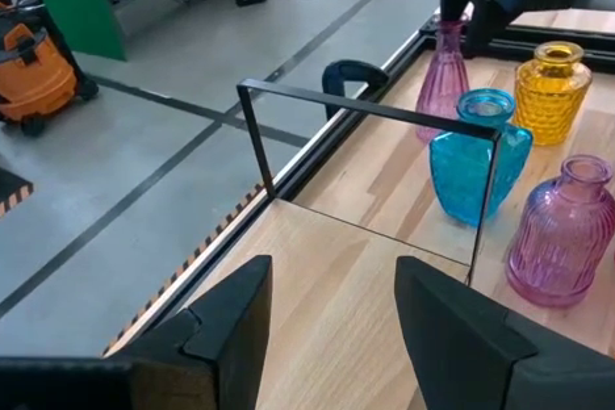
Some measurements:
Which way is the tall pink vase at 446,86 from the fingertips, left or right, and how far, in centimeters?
right 14.6 cm
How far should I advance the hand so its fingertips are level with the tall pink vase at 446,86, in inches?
14.9 in
